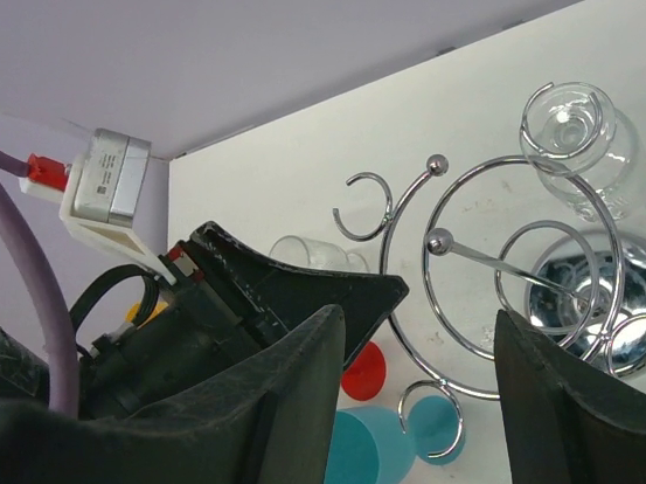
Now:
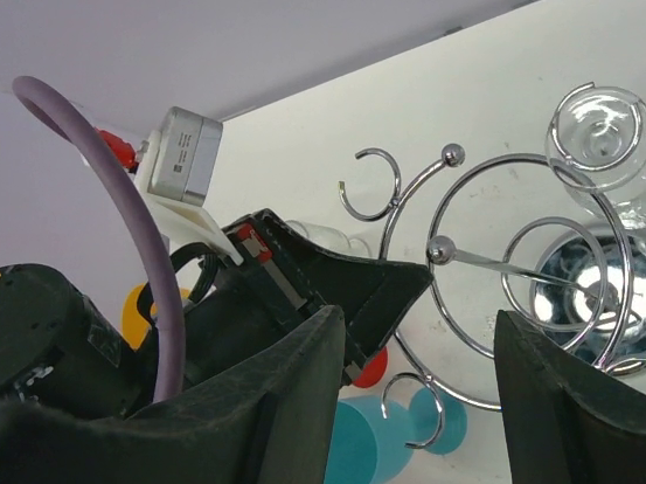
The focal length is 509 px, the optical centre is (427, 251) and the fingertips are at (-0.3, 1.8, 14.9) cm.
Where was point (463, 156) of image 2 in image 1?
[446, 165]
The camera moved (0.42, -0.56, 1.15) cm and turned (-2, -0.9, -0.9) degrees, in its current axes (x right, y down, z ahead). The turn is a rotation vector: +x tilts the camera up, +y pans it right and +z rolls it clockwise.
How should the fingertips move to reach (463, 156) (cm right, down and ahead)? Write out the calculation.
Match in image 1: (446, 165)
Lens distortion: small
With the camera's turn undone = (446, 165) rotated by (2, 0.9, 0.9) degrees = (456, 147)
Parallax in y = 147 - 156 = -9 px, too small to triangulate
Depth ≈ 28.4 cm
Right of the camera = (x - centre x) * depth / focal length = (463 - 427) * 28.4 / 509 = 2.0 cm
Down from the camera = (y - centre y) * depth / focal length = (156 - 251) * 28.4 / 509 = -5.3 cm
From the fingertips = (right, down, depth) - fingertips = (2.0, -5.3, 28.4) - (-0.3, 1.8, 14.9) = (2.3, -7.1, 13.5) cm
Would closing now pinch that exact spot? no
